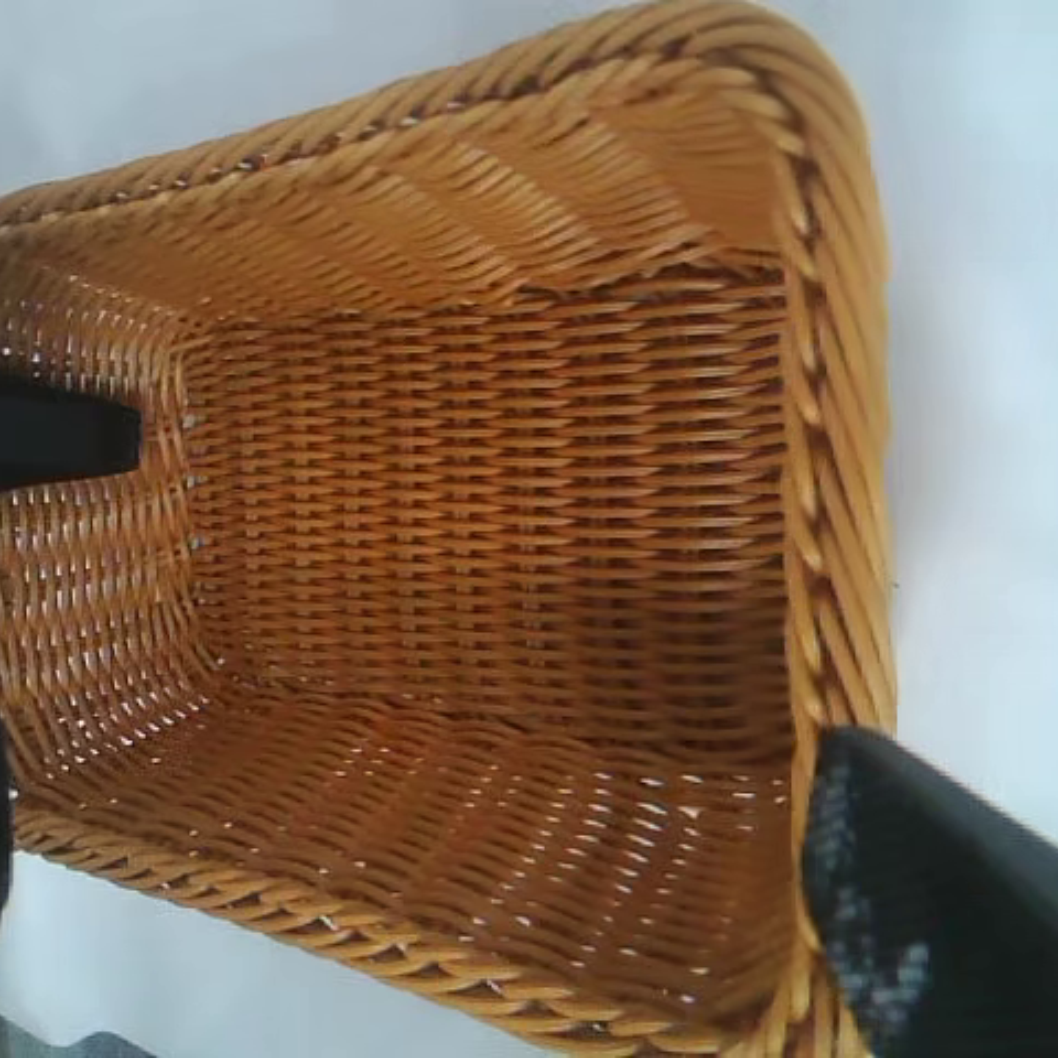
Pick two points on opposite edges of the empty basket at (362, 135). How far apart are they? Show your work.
True size ≈ 18.7 cm
Edges: (398, 82), (420, 994)
Size in pixels = sqrt((420 - 398)^2 + (994 - 82)^2) = 912 px
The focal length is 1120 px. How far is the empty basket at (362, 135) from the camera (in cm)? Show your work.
Distance = focal length * true size / size in pixels = 1120 * 18.7 / 912 = 23.0 cm
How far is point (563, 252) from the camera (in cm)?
27.6
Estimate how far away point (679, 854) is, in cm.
25.5
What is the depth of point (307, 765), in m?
0.323
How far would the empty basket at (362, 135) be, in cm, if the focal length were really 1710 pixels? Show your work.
Distance = focal length * true size / size in pixels = 1710 * 18.7 / 912 = 35.1 cm
